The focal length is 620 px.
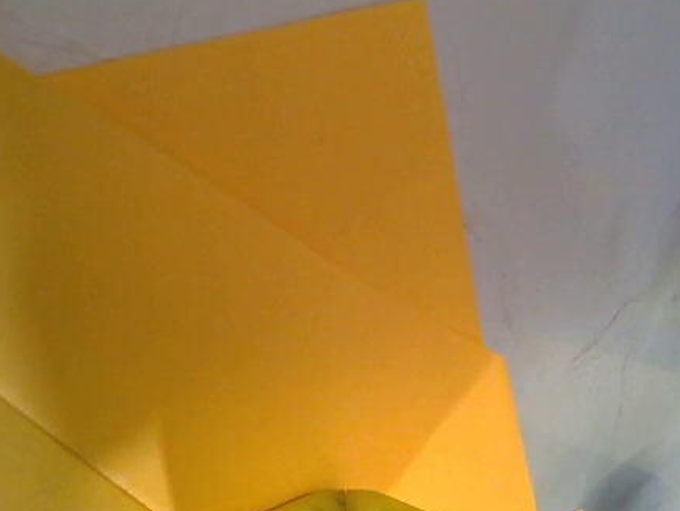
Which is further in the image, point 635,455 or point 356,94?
point 635,455

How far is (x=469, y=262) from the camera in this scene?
0.112m

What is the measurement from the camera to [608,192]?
0.495 feet

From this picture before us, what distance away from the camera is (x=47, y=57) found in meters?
0.058

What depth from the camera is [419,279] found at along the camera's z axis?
101 mm

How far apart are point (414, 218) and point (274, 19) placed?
3.7cm

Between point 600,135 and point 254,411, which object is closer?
point 254,411

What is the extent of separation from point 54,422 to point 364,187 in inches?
1.99

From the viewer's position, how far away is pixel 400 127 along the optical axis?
0.093 metres

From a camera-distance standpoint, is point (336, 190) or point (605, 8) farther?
point (605, 8)

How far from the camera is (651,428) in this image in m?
0.207

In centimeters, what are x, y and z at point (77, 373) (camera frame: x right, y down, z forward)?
(-2.7, 1.2, 6.3)

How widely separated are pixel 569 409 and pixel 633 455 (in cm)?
6.3

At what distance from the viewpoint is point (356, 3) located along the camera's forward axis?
85mm

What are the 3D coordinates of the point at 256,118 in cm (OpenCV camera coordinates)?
(-1.0, -1.6, 7.5)

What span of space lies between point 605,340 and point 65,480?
0.469ft

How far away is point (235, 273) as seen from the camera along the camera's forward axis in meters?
0.075

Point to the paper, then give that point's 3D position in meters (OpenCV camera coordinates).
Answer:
(226, 279), at (-0.014, 0.003, 0.074)
